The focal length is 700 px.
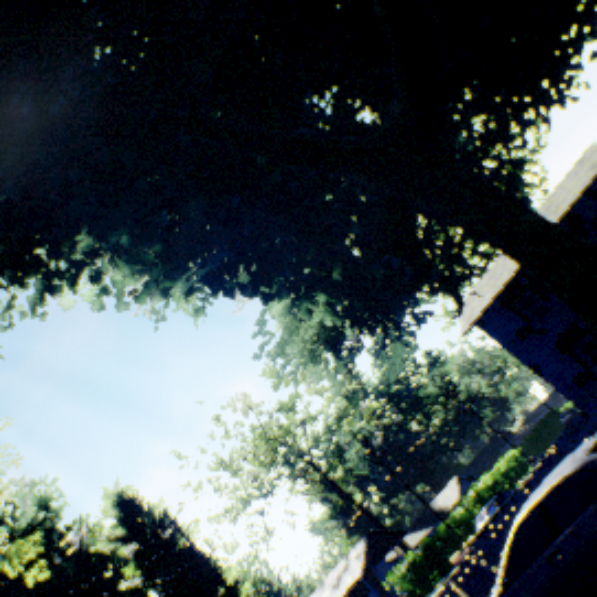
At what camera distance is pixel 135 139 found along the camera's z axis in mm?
18872

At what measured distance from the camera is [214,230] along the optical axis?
71.1 feet

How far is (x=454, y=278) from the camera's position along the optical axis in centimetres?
2831

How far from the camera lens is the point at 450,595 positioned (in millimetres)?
17421

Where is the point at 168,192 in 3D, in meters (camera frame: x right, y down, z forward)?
(-3.49, -2.76, 18.44)

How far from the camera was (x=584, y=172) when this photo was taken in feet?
120

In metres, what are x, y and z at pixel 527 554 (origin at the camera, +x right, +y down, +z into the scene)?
(3.07, 3.48, 9.73)

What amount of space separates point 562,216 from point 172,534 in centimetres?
2878

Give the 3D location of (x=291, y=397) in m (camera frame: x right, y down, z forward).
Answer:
(-1.00, 10.57, 74.45)

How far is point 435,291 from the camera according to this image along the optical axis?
28.7 meters

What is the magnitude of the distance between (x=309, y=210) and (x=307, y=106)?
608 centimetres

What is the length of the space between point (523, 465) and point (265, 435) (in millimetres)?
29277

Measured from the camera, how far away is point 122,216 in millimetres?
17933

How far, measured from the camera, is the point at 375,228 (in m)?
25.5

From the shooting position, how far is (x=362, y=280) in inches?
1002
